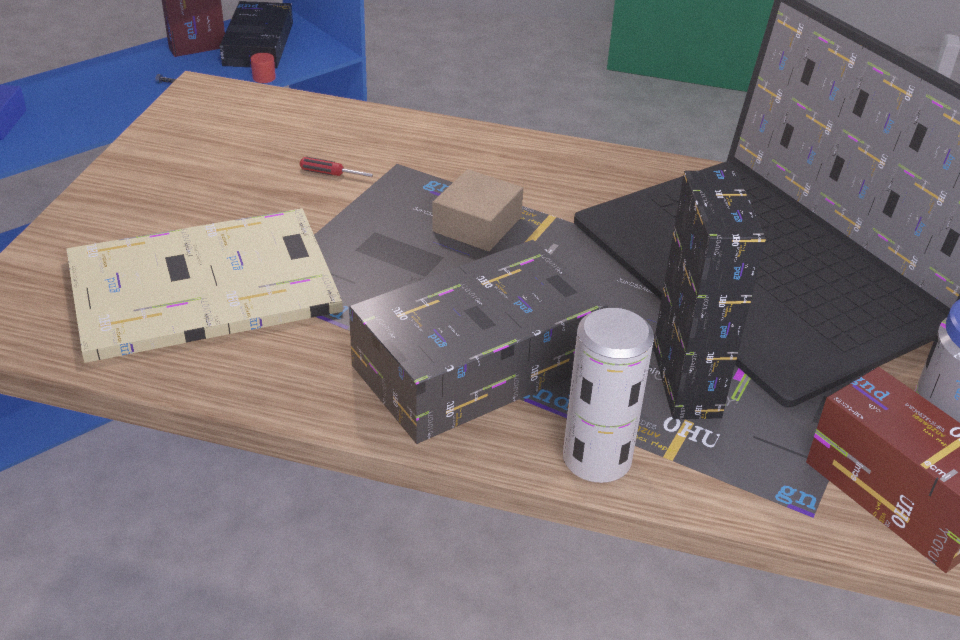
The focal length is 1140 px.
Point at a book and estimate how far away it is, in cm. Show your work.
Location: (198, 283)
Opposite edges: (75, 305), (325, 263)
Apparent size = sqrt((325 - 75)^2 + (305 - 263)^2) = 254 px
Real size: about 21.9 cm
Depth = focal length * real size / apparent size = 1140 * 21.9 / 254 = 98.3 cm
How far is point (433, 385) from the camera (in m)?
0.851
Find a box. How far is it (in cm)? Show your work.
Location: (470, 338)
Opposite edges: (366, 382), (585, 287)
Apparent size = sqrt((585 - 366)^2 + (382 - 287)^2) = 239 px
Real size: about 19.5 cm
Depth = focal length * real size / apparent size = 1140 * 19.5 / 239 = 93.0 cm
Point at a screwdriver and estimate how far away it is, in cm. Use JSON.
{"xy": [327, 167], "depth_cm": 115.9}
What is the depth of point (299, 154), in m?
1.196
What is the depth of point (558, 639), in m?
1.752
